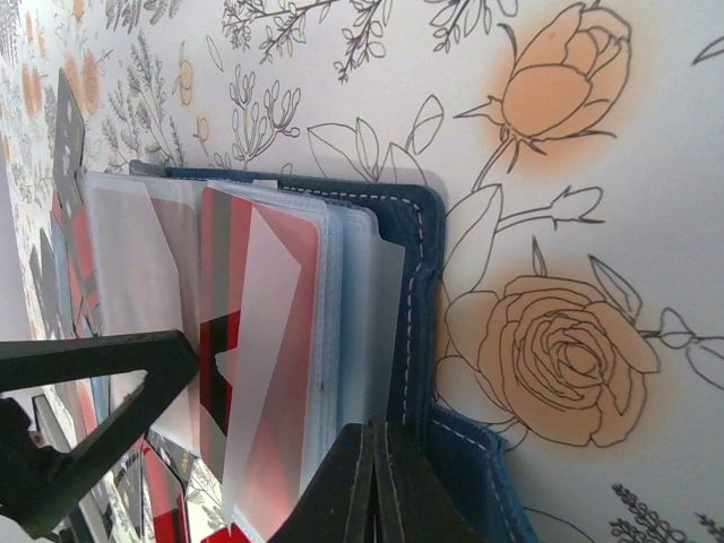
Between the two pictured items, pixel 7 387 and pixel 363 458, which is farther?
pixel 7 387

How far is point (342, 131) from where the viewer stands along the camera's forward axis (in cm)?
10.2

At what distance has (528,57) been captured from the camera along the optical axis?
69 mm

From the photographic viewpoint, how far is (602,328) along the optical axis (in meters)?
0.066

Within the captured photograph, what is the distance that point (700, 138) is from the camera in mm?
54

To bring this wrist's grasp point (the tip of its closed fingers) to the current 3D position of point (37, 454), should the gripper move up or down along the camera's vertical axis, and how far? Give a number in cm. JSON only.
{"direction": "down", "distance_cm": 2.3}

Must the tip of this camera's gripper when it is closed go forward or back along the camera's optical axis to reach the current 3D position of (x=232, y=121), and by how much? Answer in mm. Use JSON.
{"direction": "forward", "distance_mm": 42}

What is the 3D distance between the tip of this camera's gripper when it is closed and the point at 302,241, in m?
0.043

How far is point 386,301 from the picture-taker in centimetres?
9.1

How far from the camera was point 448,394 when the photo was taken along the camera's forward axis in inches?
3.51

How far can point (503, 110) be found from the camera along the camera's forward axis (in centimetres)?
7.3

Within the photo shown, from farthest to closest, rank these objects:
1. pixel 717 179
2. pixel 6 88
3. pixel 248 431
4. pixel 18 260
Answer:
pixel 18 260 → pixel 6 88 → pixel 248 431 → pixel 717 179

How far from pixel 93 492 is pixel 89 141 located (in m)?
0.313

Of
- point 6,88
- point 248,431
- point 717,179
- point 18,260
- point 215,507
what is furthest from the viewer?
point 18,260

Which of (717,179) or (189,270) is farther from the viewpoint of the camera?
(189,270)

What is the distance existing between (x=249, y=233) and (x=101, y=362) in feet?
0.240

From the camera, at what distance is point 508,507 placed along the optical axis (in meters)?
0.078

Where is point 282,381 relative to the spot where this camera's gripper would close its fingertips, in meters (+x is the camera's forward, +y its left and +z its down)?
(0.012, 0.021, -0.011)

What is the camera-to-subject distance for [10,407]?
15.3 centimetres

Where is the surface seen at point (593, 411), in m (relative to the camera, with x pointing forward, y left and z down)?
(0.069, -0.033, 0.020)

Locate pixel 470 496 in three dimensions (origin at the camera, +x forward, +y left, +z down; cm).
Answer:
(8.5, -1.9, 4.0)

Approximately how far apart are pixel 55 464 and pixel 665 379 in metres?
0.176

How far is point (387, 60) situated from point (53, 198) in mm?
342

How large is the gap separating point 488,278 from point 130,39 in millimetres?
182

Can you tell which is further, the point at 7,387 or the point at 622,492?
the point at 7,387

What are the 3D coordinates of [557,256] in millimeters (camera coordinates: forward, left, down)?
(70, -28, -2)

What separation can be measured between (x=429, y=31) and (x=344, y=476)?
0.072 metres
